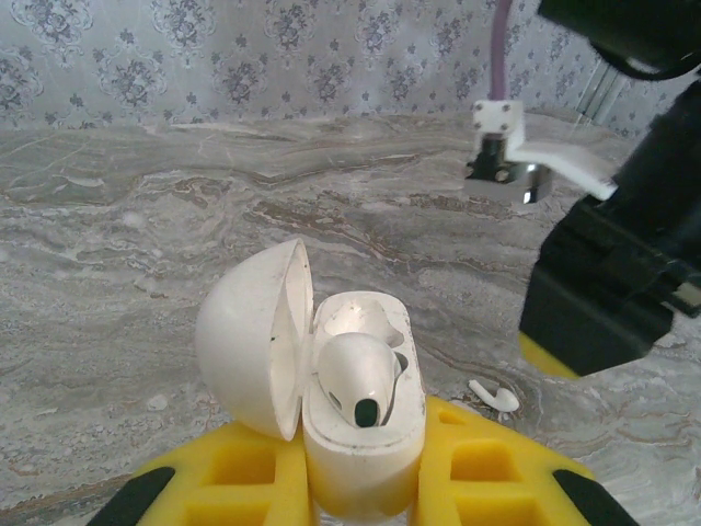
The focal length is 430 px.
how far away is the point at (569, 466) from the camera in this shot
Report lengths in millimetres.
Approx. 63 millimetres
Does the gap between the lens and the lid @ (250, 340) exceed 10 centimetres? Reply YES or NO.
NO
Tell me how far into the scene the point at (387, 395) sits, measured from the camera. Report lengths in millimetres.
Approx. 68 millimetres
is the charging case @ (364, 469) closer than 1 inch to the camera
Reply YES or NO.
NO
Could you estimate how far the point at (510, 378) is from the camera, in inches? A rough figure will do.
Approx. 12 inches
